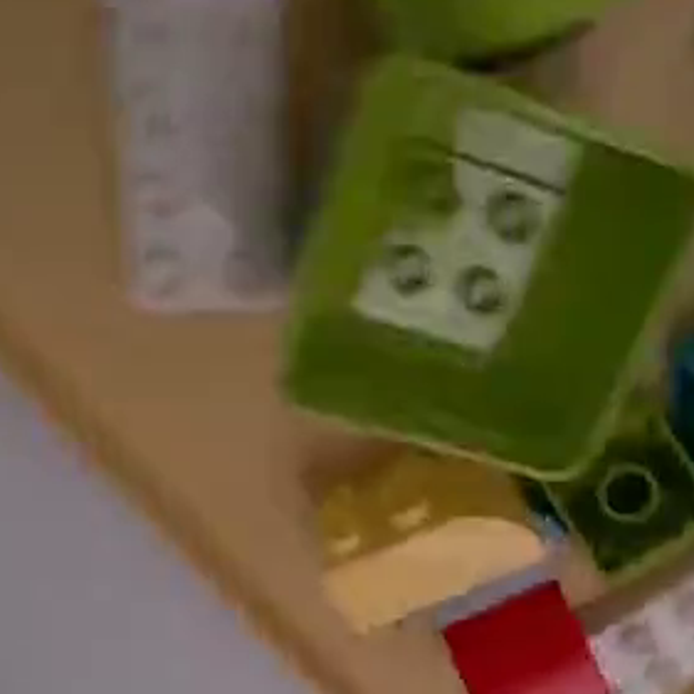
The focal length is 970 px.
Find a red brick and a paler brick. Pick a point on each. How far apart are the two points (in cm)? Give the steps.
Red brick: pixel (527, 660), depth ≈ 23.9 cm
Paler brick: pixel (440, 571), depth ≈ 21.7 cm
Gap across the image ≈ 3.4 cm
Depth gap = 23.9 − 21.7 = 2.2 cm
Total distance = √(gap across the image² + depth gap²) = √(3.4² + 2.2²) = 4.0 cm
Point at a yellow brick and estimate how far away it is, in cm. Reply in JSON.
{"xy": [403, 507], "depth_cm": 21.5}
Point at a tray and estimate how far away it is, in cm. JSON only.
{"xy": [70, 356], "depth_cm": 21.6}
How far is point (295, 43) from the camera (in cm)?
18.7
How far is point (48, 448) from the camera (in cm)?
22.9
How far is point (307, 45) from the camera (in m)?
0.188
